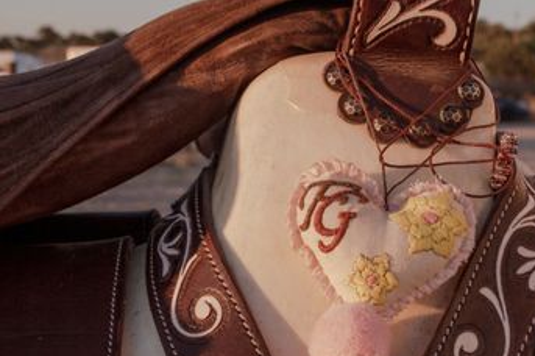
the embroidered heart at 379,236 ↔ the pink pom pom at 350,342 distance (millimetres):
56
estimated depth of the pink pom pom (millimetres):
688
viewer distance to pixel 88,136 (millimetres):
762
estimated depth of pixel 375,274 (millimetres):
700
